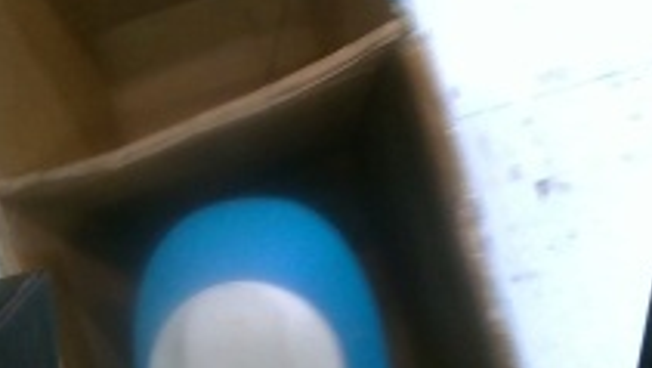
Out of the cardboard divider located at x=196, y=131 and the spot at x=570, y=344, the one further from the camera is the spot at x=570, y=344.
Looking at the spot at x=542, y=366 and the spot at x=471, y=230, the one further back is the spot at x=542, y=366.
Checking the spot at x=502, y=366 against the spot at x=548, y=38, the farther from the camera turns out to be the spot at x=548, y=38.
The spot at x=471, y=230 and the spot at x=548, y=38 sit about 0.20 meters from each other.
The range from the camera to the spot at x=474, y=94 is 0.32 meters.
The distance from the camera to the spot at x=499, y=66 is 0.32 meters.
